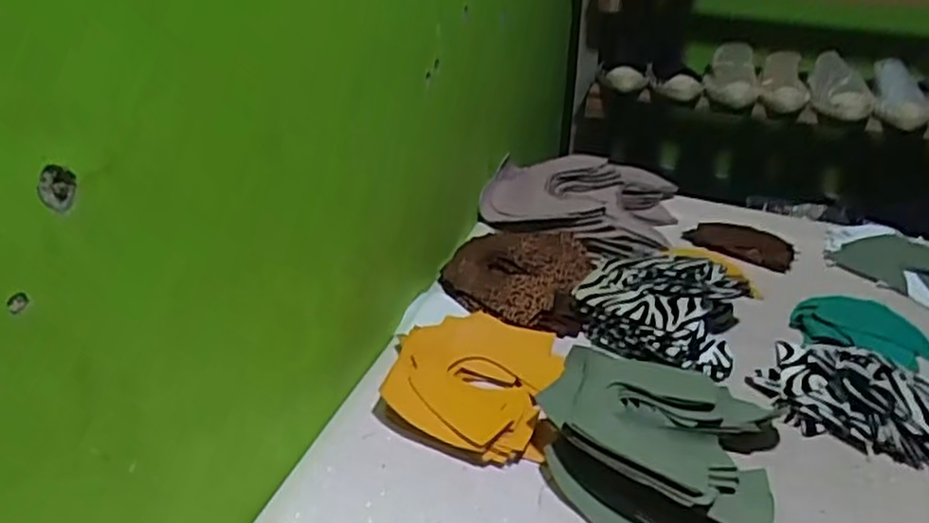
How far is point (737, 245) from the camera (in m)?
1.006
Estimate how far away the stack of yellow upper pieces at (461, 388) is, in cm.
73.7
